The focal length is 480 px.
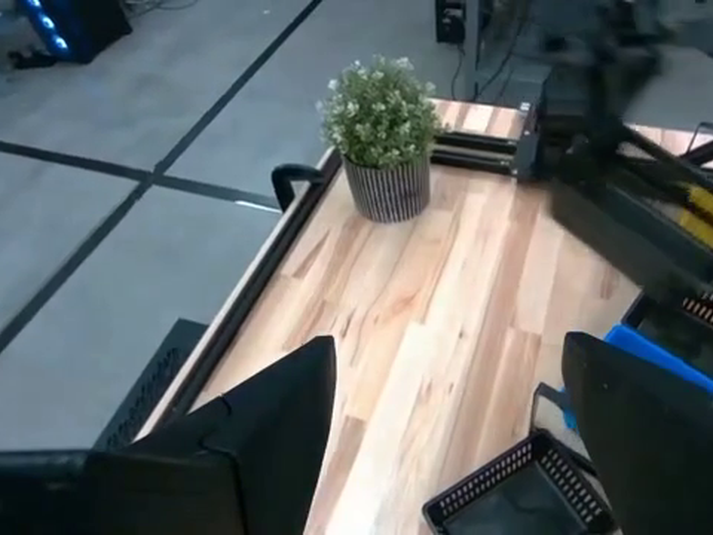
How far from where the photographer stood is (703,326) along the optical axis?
0.531m

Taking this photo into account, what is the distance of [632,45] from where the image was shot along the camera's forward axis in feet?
1.155

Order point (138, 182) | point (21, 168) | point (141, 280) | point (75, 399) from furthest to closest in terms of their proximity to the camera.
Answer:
1. point (21, 168)
2. point (138, 182)
3. point (141, 280)
4. point (75, 399)

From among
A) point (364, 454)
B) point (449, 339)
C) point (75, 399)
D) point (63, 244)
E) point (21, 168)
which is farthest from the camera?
point (21, 168)

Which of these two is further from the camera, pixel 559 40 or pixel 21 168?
pixel 21 168

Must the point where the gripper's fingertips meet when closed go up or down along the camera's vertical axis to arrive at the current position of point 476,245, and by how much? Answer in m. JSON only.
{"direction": "up", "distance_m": 0.053}

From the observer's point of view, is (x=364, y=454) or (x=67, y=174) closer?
(x=364, y=454)

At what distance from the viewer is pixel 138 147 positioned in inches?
99.49

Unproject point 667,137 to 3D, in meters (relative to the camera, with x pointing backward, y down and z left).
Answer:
(-0.795, -0.229, -0.548)

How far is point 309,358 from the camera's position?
9.2cm

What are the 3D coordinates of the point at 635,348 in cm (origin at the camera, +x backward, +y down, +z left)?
(-46.6, 8.3, -28.6)

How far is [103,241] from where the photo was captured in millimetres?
2130

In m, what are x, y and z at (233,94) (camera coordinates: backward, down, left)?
(-2.720, -0.950, 0.665)

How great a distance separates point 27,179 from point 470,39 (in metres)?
2.231

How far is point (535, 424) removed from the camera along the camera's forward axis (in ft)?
1.617

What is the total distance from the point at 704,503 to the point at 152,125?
291.7 centimetres

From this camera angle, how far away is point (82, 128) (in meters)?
2.724

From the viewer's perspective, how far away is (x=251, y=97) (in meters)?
2.677

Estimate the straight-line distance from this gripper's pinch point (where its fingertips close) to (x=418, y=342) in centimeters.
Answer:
54.0

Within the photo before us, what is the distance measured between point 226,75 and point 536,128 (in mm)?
2521

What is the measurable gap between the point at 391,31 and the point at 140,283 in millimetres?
2084

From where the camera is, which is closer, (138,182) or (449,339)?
(449,339)

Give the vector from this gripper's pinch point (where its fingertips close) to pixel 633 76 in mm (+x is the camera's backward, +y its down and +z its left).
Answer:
(-255, -172, -200)

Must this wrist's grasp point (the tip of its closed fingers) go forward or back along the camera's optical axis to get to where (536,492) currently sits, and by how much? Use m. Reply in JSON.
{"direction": "forward", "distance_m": 0.389}

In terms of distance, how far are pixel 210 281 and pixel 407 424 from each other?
4.764ft

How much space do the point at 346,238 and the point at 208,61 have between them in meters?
2.673

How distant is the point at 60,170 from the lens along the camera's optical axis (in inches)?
98.49
